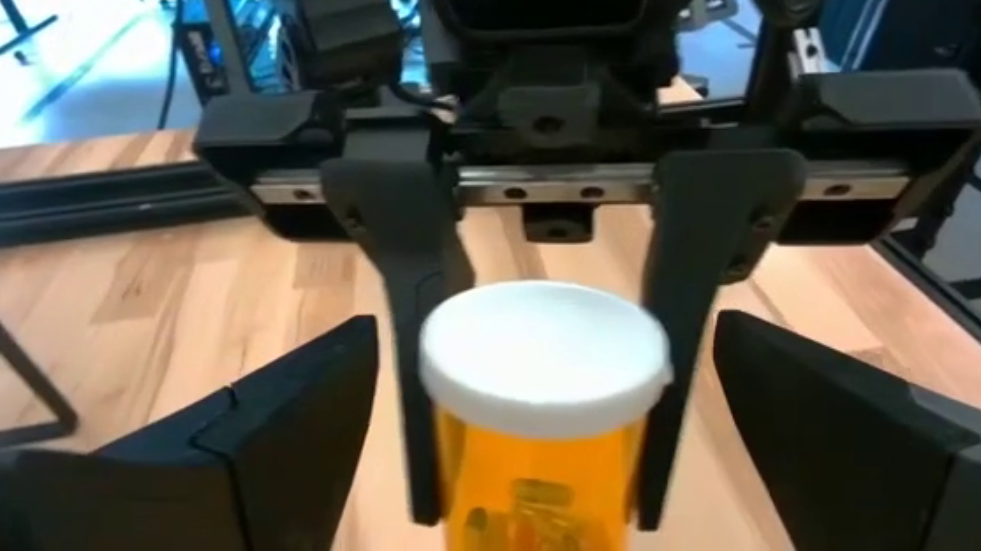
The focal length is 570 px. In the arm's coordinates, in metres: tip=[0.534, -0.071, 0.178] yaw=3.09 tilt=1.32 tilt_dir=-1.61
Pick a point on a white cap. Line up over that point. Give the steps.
White cap: pixel (545, 351)
Spot straight below the gripper: (546, 338)
Offset right in the image ≈ -0.001 m
Offset up in the image ≈ -0.008 m
Image right, in the arm's axes = (cos(yaw), sin(yaw)) = (cos(3.09), sin(3.09)) = (-0.999, 0.052)
Image up, in the arm's axes = (-sin(yaw), cos(yaw)) = (-0.052, -0.999)
Move = offset right × image right + offset up × image up = -0.001 × (-0.999, 0.052) + (-0.008) × (-0.052, -0.999) = (0.001, 0.008) m
Target = tip + move = (0.534, -0.071) + (0.001, 0.008) = (0.535, -0.063) m
Distance to move = √(0.001² + 0.008²) = 0.008 m
Lined up to begin with (within 0.02 m)? 0.008 < 0.02, so yes
